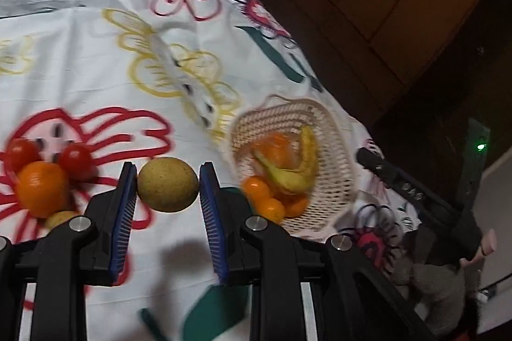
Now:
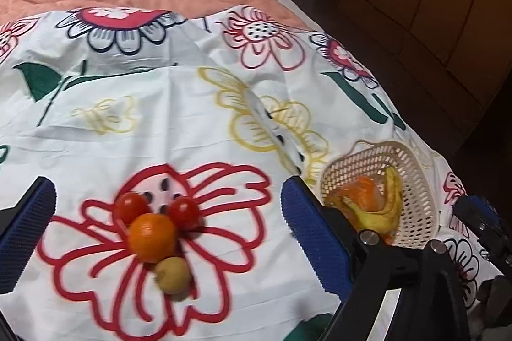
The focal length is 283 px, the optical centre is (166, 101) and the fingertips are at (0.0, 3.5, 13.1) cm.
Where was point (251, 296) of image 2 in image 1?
[154, 256]
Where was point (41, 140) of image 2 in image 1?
out of view
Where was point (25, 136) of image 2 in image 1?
out of view
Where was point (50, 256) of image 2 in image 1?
out of view
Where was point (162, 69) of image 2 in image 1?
[67, 9]
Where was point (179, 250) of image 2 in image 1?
[72, 203]
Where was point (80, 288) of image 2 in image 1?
out of view
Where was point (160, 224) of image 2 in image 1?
[51, 173]
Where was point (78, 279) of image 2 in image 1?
out of view
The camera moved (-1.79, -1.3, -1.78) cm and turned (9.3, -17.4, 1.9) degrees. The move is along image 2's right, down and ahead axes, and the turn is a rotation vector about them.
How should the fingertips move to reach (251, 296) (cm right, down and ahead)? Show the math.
Match in image 1: (154, 256)
Lens distortion: too large to triangulate
Depth ≈ 15.7 cm
Right of the camera ≈ 6.0 cm
Down from the camera ≈ 13.8 cm
Offset = (right, down, depth) - fingertips = (6.0, 13.8, 15.7) - (0.0, 3.5, 13.1) = (6.0, 10.3, 2.6) cm
Would closing now pinch that exact spot? no
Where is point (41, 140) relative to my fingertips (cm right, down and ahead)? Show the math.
Match in image 1: out of view, so can't triangulate
Depth ≈ 27.8 cm
Right of the camera ≈ -13.3 cm
Down from the camera ≈ 4.2 cm
Offset = (right, down, depth) - fingertips = (-13.3, 4.2, 27.8) - (0.0, 3.5, 13.1) = (-13.3, 0.7, 14.7) cm
Would closing now pinch that exact spot? no
